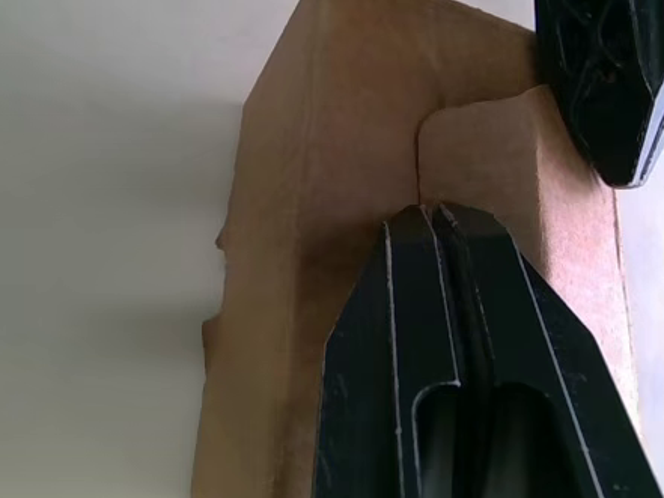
Depth reading at point (295, 176)? Report lengths in m. -> 0.092
I wonder if point (458, 30) is further away from the camera than point (663, 381). -> no
Determine the distance from point (283, 294) to point (295, 176). Report lengths in m. -> 0.018
Quick one: depth of point (194, 244)? Report lengths in m. -> 0.132
